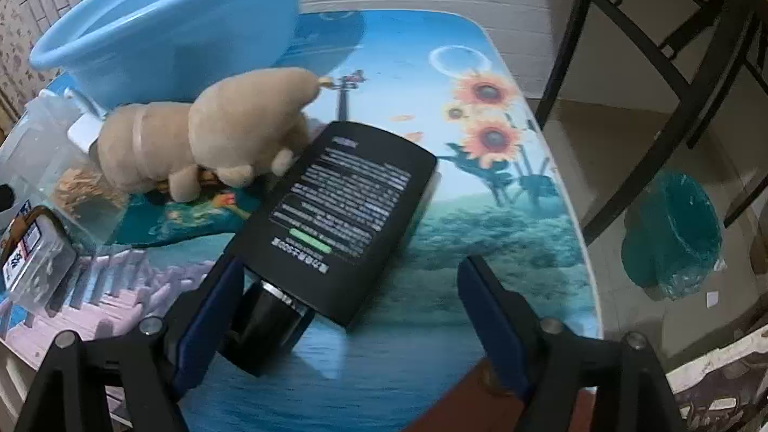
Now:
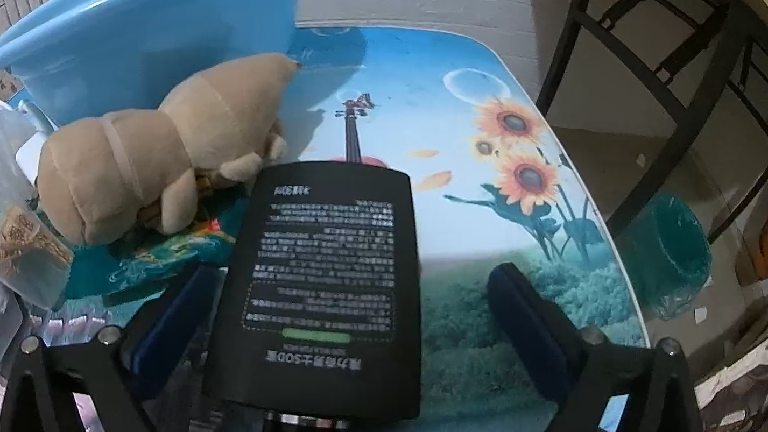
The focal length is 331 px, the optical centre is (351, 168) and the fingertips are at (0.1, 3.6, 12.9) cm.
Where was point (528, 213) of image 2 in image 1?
[485, 168]
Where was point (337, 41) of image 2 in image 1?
[340, 24]
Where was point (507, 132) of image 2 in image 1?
[479, 100]
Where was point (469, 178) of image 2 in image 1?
[436, 137]
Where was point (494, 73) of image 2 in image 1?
[479, 49]
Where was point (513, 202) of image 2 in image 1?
[473, 158]
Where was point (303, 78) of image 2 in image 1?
[306, 58]
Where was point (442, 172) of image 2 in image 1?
[414, 133]
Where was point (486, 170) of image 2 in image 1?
[454, 132]
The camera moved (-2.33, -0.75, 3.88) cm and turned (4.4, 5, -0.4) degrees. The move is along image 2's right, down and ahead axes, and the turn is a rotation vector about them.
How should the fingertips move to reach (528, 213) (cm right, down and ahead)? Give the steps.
Same point in image 1: (485, 168)
Lens distortion: too large to triangulate
Depth by eye ≈ 13.7 cm
Right of the camera ≈ 8.2 cm
Down from the camera ≈ 2.1 cm
From the fingertips = (right, down, depth) − fingertips = (8.2, 2.1, 13.7) − (0.1, 3.6, 12.9) = (8.1, -1.5, 0.8) cm
Would closing now pinch that exact spot? no
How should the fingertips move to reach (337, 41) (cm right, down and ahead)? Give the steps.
Same point in image 1: (340, 24)
Lens distortion: small
With the camera's turn undone = (340, 24) rotated by (-4.4, -5, 0.4) degrees = (313, 52)
Shift in x = 313 − 337 = -24 px
Pixels from centre = 313 − 351 = -38 px
Depth = (focal length × move right − pixels from centre × move ahead) ÷ shift = (331 × (-2.33) − (-38) × 3.88) ÷ (-24) = (-771.23 − (-147.44)) ÷ (-24) = -623.79 ÷ (-24) = 26.0 cm
Right of the camera ≈ -1.1 cm
Down from the camera ≈ -10.6 cm
From the fingertips = (right, down, depth) − fingertips = (-1.1, -10.6, 26.0) − (0.1, 3.6, 12.9) = (-1.2, -14.2, 13.1) cm
Would closing now pinch that exact spot? no
